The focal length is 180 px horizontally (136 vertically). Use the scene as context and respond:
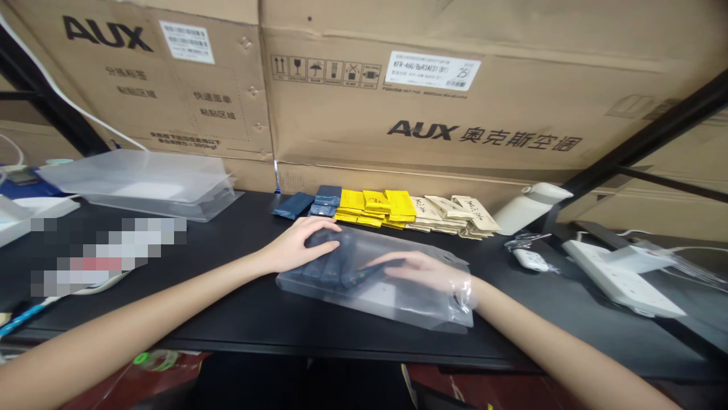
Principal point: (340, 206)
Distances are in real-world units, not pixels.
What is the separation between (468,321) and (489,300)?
0.047 meters

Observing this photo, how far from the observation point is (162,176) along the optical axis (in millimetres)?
321

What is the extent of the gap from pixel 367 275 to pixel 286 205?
10.34 inches

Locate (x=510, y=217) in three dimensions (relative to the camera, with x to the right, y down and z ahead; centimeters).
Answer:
(41.9, 3.7, 44.2)

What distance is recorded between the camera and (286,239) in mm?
248

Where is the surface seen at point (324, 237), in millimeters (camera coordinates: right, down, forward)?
(-26, 71, 303)

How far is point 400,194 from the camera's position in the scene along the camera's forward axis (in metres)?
0.441

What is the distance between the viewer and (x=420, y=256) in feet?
0.870

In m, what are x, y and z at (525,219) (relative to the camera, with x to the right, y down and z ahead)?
(0.445, 0.044, 0.431)

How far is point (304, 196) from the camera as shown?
455 millimetres

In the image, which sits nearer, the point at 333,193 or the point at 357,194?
the point at 333,193

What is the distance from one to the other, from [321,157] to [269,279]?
33.4 centimetres

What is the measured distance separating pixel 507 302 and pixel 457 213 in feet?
0.686

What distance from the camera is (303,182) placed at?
1.549ft

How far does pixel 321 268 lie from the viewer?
0.248m

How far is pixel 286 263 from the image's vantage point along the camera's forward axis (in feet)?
0.755

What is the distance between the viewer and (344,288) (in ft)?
0.737

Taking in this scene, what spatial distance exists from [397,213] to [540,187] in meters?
0.315

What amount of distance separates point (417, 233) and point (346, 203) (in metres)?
0.192
